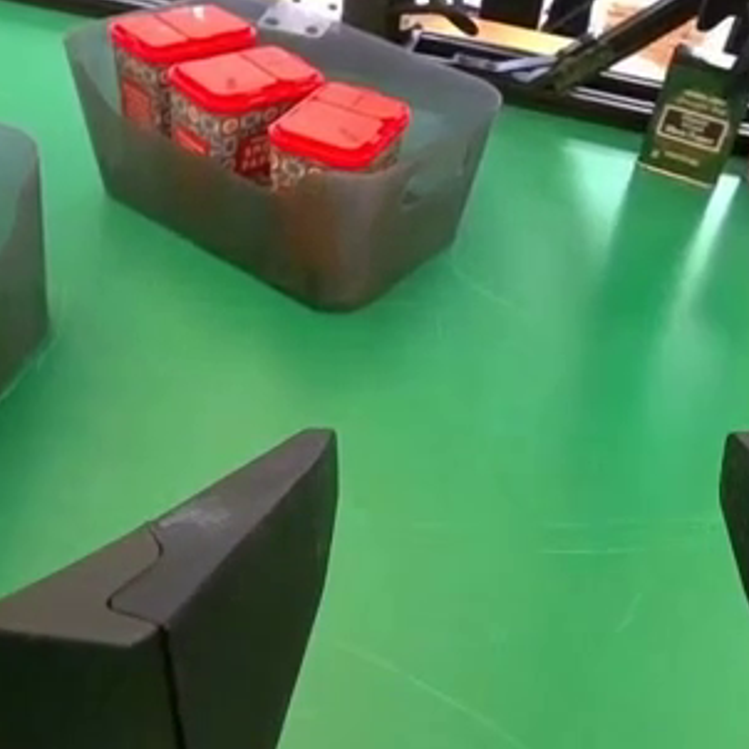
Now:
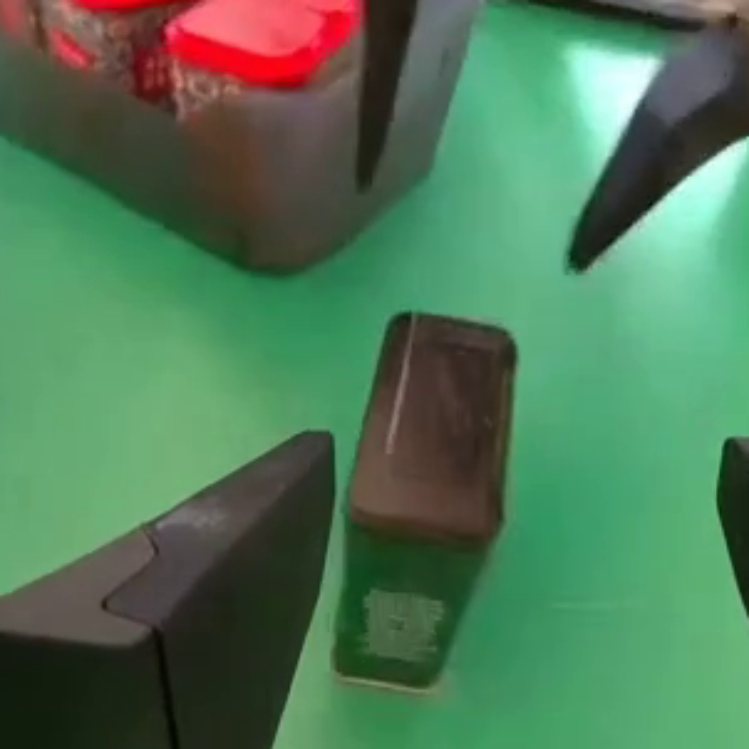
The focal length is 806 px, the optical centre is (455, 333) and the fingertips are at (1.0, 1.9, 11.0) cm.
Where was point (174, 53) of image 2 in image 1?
[272, 144]
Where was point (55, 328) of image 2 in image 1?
[169, 347]
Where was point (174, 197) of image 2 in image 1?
[261, 251]
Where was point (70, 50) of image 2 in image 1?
[192, 142]
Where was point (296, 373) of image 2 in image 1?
[347, 390]
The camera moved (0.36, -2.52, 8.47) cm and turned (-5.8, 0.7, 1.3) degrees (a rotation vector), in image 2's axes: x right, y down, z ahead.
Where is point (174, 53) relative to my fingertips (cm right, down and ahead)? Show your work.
Same point in image 1: (272, 144)
Lens distortion: small
Without the rotation = (272, 144) rotated by (5.8, -0.7, -1.3) degrees = (251, 59)
Parallax in x = 251 - 174 = 77 px
Pixels from centre = 251 - 455 = -204 px
Depth = (focal length * move right - pixels from centre * move ahead) / parallax = (806 * 0.36 - (-204) * 8.47) / 77 = (290.16 - (-1727.88)) / 77 = 2018.04 / 77 = 26.2 cm
Right of the camera = (x - centre x) * depth / focal length = (174 - 455) * 26.2 / 806 = -9.1 cm
Down from the camera = (y - centre y) * depth / focal length = (53 - 333) * 26.2 / 806 = -9.1 cm
From the fingertips = (right, down, depth) - fingertips = (-9.1, -9.1, 26.2) - (1.0, 1.9, 11.0) = (-10.1, -11.0, 15.2) cm
Would the fingertips close on that exact spot? no
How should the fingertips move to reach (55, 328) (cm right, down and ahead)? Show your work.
Same point in image 1: (169, 347)
Lens distortion: small
Without the rotation = (169, 347) rotated by (5.8, -0.7, -1.3) degrees = (156, 272)
Parallax in x = 156 - 55 = 101 px
Pixels from centre = 156 - 455 = -299 px
Depth = (focal length * move right - pixels from centre * move ahead) / parallax = (806 * 0.36 - (-299) * 8.47) / 101 = (290.16 - (-2532.53)) / 101 = 2822.69 / 101 = 27.9 cm
Right of the camera ≈ -14.0 cm
Down from the camera ≈ -0.2 cm
From the fingertips = (right, down, depth) - fingertips = (-14.0, -0.2, 27.9) - (1.0, 1.9, 11.0) = (-15.0, -2.1, 16.9) cm
Would the fingertips close on that exact spot? no
